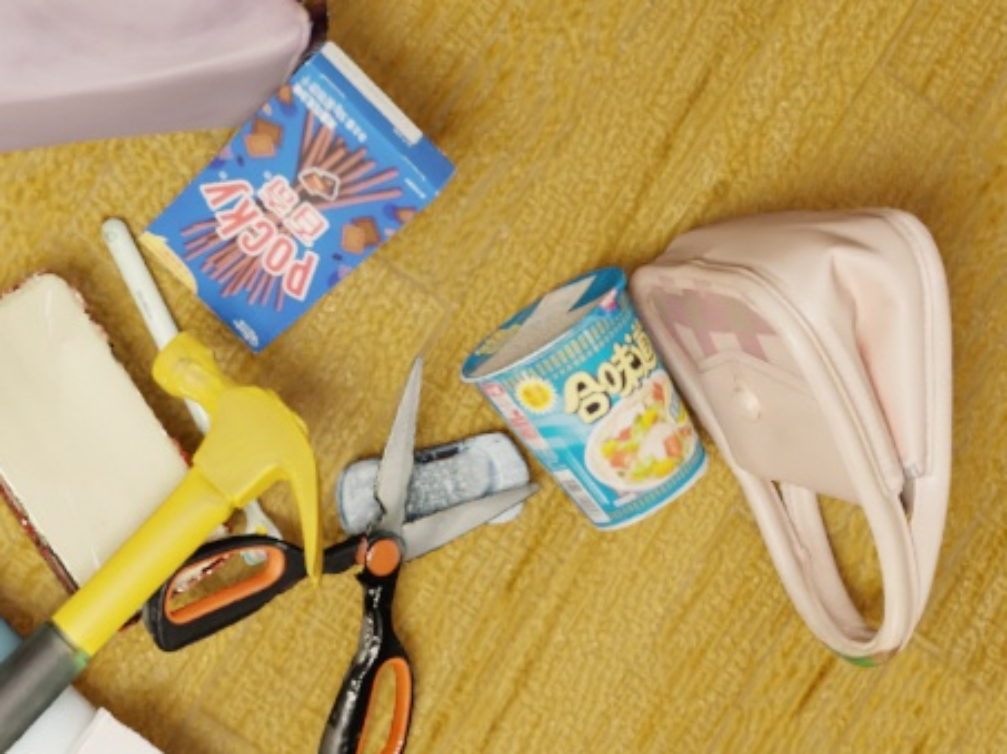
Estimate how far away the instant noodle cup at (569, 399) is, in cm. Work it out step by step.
Endpoints: (531, 304), (662, 507)
Physical size ≈ 12.4 cm
Apparent size = √((662 - 531)² + (507 - 304)²) = 242 px
Focal length ≈ 2040 px
Distance from the camera = focal length · physical size / apparent size = 2040 · 12.4 / 242 = 104.5 cm
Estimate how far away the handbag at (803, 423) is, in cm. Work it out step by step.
Endpoints: (690, 229), (907, 643)
Physical size ≈ 23.5 cm
Apparent size = √((907 - 690)² + (643 - 229)²) = 467 px
Distance from the camera = focal length · physical size / apparent size = 2040 · 23.5 / 467 = 102.7 cm
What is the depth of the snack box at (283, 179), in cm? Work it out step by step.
Endpoints: (199, 299), (395, 105)
Physical size ≈ 13.3 cm
Apparent size = √((395 - 199)² + (299 - 105)²) = 276 px
Distance from the camera = focal length · physical size / apparent size = 2040 · 13.3 / 276 = 98.3 cm
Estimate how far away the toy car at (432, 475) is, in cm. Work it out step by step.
Endpoints: (334, 502), (528, 463)
Physical size ≈ 10.3 cm
Apparent size = √((528 - 334)² + (502 - 463)²) = 198 px
Distance from the camera = focal length · physical size / apparent size = 2040 · 10.3 / 198 = 106.1 cm
